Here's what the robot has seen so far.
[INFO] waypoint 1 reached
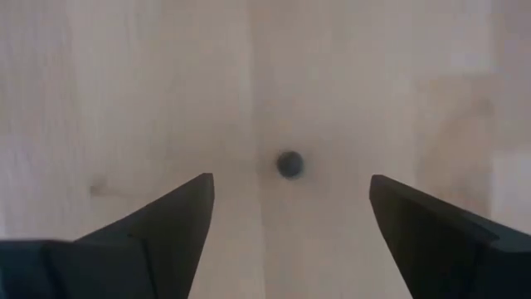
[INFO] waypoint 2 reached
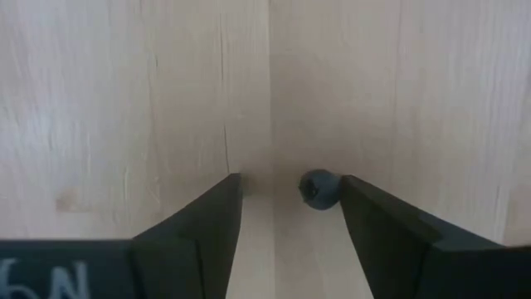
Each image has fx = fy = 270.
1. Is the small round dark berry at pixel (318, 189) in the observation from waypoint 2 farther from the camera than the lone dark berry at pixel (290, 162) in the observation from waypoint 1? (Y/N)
N
